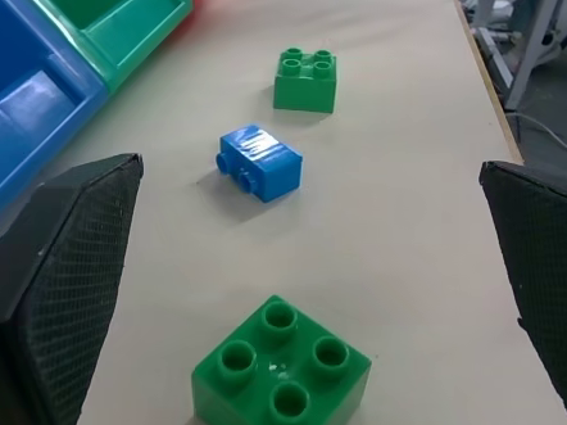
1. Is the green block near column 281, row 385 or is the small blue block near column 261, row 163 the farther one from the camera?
It's the small blue block.
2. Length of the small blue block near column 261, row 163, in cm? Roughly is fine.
Best guess, 4cm.
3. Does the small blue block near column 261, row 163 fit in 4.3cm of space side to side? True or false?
true
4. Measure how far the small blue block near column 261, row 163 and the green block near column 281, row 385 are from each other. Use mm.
roughly 97mm
